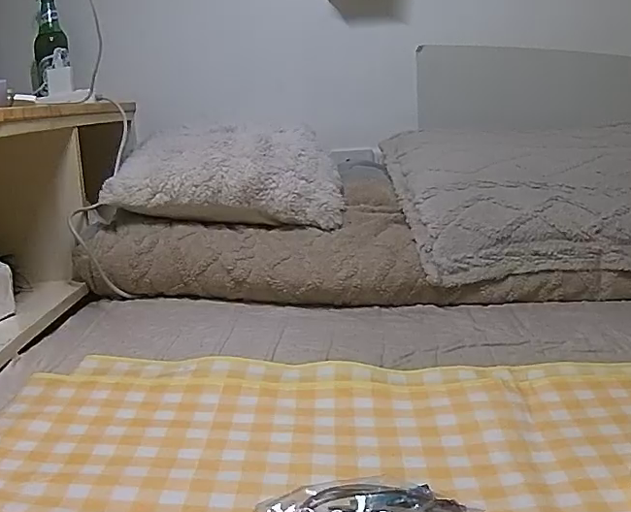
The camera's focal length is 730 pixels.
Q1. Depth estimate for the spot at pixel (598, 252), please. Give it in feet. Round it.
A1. approximately 4 ft

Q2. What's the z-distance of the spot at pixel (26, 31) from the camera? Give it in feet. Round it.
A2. approximately 5 ft

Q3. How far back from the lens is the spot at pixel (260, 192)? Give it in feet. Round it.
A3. approximately 4 ft

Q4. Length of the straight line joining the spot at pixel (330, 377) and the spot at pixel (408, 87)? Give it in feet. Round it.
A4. approximately 3 ft

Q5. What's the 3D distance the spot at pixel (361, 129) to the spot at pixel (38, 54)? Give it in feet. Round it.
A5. approximately 2 ft

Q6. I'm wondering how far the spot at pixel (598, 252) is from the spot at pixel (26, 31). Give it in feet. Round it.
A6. approximately 4 ft

